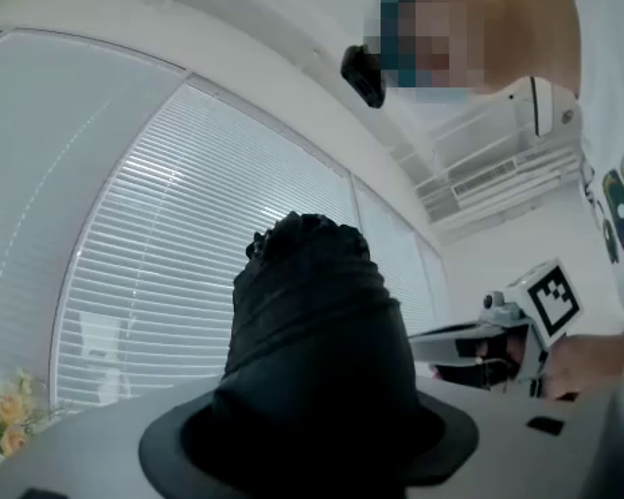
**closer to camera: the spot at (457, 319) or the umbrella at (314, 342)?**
the umbrella at (314, 342)

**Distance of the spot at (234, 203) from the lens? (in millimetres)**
about 651 millimetres

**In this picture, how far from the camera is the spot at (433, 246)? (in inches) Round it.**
about 101 inches

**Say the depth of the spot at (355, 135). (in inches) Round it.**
about 72 inches

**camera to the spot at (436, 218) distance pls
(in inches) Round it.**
about 123 inches

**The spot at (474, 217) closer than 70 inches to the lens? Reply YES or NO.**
NO

